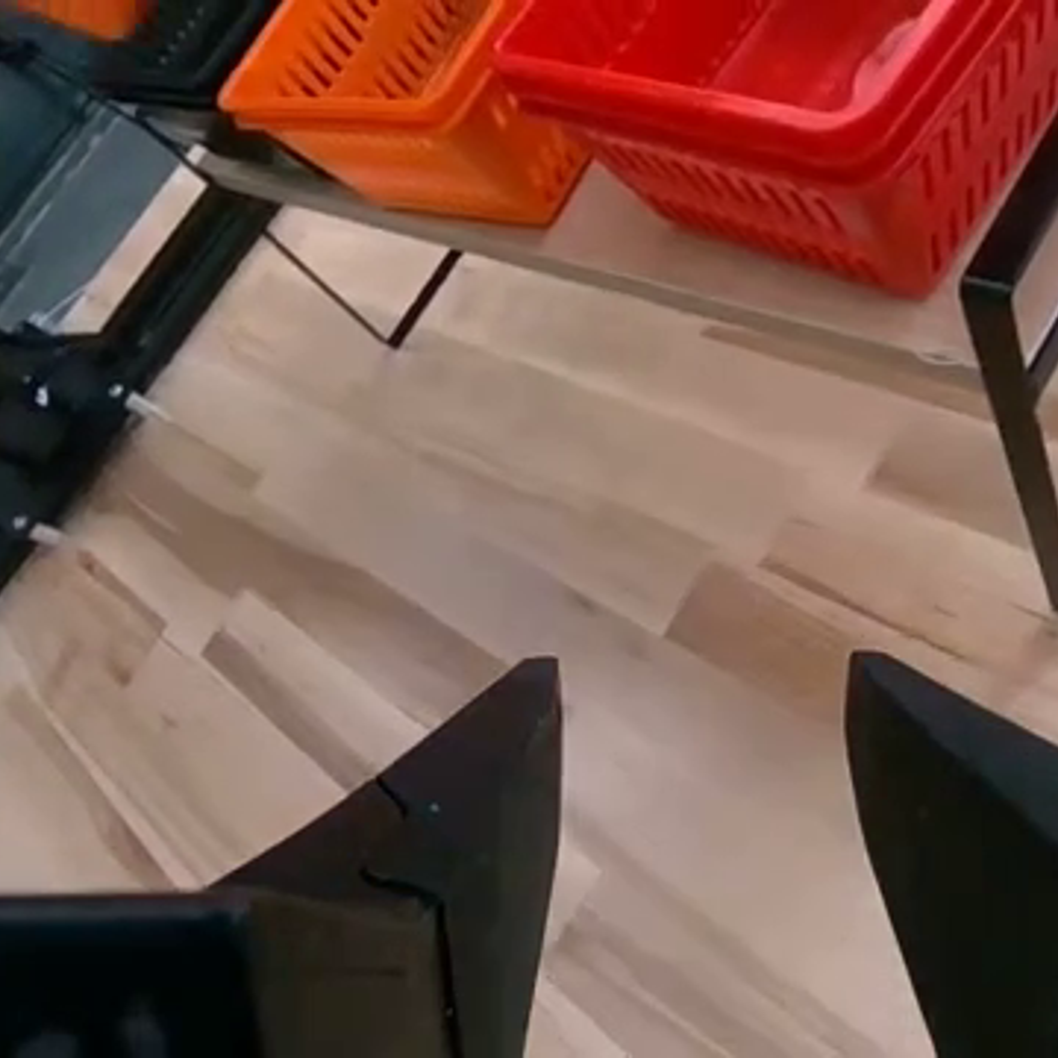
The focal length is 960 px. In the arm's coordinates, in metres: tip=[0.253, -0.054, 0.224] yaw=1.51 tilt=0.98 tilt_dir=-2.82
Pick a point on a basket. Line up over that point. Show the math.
Basket: pixel (818, 127)
Spot straight below the gripper: (1039, 939)
Error right in the image: about 0.017 m, ignoring height (the point only appears left of the landing spot because of the viewpoint)
Error up in the image: about 0.111 m
Image right, in the arm's axes = (cos(yaw), sin(yaw)) = (cos(1.51), sin(1.51)) = (0.061, 0.998)
Image up, in the arm's axes = (-sin(yaw), cos(yaw)) = (-0.998, 0.061)
Move = error right * image right + error up * image up = 0.017 * (0.061, 0.998) + 0.111 * (-0.998, 0.061) = (-0.110, 0.024) m
Target = tip + move = (0.253, -0.054) + (-0.110, 0.024) = (0.143, -0.030) m
Length of the move = sqrt((-0.110)^2 + 0.024^2) = 0.113 m
Lined up before the move (within 0.02 m)? 0.113 >= 0.02, so no
